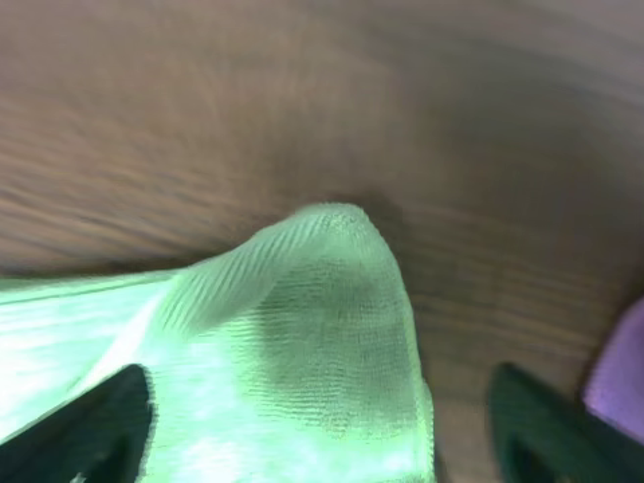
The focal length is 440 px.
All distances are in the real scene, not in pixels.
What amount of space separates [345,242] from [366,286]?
2.0 centimetres

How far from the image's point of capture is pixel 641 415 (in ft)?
0.543

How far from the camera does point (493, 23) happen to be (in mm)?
207

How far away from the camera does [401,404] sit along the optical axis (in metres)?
0.155

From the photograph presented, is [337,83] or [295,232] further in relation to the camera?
[337,83]

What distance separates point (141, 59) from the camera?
18.6 centimetres

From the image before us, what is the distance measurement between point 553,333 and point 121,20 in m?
0.228

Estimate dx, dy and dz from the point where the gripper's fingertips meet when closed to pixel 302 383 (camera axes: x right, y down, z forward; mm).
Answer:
(-5, 16, 60)

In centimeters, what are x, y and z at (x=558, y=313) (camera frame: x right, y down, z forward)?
(9.8, 3.0, 18.1)

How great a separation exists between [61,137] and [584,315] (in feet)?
0.750

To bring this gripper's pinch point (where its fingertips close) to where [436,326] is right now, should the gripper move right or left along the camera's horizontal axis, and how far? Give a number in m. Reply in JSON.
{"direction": "right", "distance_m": 0.048}

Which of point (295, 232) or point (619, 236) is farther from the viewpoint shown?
point (619, 236)

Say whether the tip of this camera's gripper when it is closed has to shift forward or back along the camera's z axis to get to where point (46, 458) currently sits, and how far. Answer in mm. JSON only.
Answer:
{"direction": "back", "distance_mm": 32}

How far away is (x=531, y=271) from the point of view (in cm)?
18.3

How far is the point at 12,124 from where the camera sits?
17.5cm

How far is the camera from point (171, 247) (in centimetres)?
17.1

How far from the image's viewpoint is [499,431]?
89 millimetres

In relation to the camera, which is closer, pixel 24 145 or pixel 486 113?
pixel 24 145

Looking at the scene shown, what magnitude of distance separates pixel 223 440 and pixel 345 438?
0.043 meters

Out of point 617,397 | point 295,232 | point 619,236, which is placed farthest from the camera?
point 619,236

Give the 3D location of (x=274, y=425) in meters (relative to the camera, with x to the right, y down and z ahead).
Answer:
(-0.017, 0.065, 0.153)

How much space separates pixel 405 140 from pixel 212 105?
0.278 ft

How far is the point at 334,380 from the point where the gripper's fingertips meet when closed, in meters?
0.063

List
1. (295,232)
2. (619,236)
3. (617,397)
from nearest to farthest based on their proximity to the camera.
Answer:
(295,232) < (617,397) < (619,236)

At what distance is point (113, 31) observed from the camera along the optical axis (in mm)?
188

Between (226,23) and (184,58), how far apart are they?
0.025m

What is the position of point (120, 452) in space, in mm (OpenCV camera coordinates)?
(-40, 42, 85)
